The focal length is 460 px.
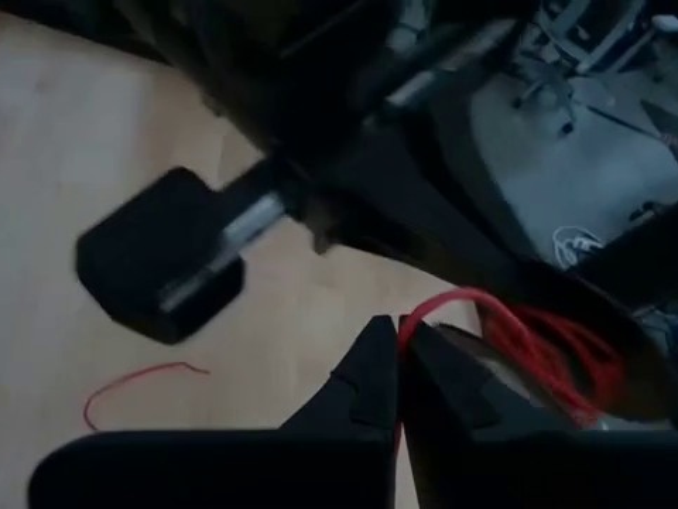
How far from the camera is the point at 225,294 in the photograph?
148mm

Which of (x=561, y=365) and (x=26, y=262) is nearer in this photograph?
(x=561, y=365)

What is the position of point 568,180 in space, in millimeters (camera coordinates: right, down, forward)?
(1267, -409, 2479)

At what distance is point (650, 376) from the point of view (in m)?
0.125

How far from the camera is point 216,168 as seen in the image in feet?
1.537

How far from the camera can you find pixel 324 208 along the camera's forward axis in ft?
0.467

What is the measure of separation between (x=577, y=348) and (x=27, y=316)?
35.2 centimetres

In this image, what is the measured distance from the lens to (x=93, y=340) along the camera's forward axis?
1.109 ft

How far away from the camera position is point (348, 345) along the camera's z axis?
16.69 inches

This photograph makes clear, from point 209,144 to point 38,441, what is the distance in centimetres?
30.4

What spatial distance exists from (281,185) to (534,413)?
107mm

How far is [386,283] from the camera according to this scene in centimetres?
48.3

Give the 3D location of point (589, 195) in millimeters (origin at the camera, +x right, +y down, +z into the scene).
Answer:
(1393, -325, 2490)

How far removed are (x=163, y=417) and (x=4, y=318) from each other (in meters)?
0.129

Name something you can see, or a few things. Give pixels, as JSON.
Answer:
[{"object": "single strand", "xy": [423, 307]}]

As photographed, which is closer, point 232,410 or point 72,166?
point 232,410

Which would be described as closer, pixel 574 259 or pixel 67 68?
pixel 67 68

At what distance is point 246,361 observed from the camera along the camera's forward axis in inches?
14.83
